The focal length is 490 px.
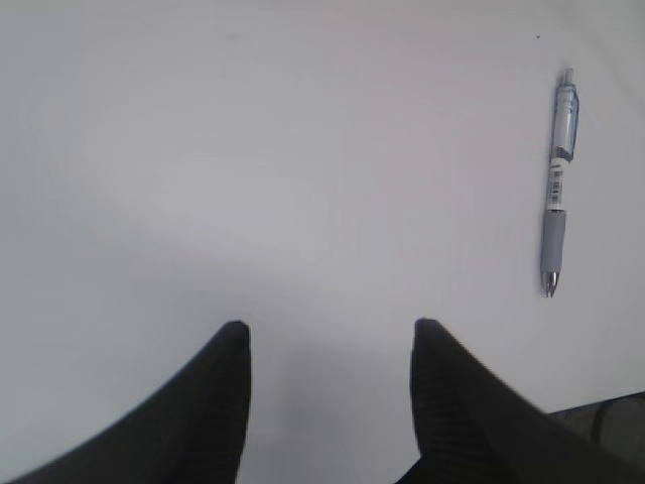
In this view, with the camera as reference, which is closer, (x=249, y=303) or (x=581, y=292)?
(x=249, y=303)

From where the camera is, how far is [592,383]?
1.044ft

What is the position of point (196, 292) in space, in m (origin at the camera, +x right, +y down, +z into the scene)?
(-0.073, 0.039, 0.288)

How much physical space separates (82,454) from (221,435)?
0.029 metres

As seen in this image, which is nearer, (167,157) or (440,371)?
(440,371)

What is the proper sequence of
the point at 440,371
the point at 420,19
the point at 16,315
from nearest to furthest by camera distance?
the point at 440,371
the point at 16,315
the point at 420,19

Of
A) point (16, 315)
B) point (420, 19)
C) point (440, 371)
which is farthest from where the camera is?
point (420, 19)

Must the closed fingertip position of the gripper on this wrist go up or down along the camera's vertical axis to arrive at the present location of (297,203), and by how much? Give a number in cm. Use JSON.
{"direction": "up", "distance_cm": 4.5}

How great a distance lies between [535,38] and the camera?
32.8 centimetres

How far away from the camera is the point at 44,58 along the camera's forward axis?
0.285m

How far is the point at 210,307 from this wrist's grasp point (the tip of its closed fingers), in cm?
18.1

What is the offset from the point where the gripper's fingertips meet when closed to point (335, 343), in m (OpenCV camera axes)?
(0.005, 0.039, 0.176)

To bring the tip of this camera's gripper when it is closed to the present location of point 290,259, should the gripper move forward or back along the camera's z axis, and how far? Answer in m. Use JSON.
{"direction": "forward", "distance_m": 0.176}

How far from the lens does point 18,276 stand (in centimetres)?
27.6

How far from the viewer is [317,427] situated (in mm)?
292

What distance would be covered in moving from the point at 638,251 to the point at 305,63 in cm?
24.8

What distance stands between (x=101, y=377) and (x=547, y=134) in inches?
12.16

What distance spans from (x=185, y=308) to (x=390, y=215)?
134 millimetres

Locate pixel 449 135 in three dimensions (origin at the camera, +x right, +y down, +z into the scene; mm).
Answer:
(81, -57, 315)

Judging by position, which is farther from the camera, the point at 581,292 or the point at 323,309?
the point at 581,292

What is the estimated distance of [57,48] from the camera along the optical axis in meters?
0.287

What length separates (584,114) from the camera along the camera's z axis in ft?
1.080

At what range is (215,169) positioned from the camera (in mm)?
294

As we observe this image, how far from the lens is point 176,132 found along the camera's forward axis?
0.292 m

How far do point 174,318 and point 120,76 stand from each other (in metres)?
0.144

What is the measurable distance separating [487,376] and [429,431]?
0.068ft

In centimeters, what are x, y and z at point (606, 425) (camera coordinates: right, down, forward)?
(18.2, 12.8, 32.1)
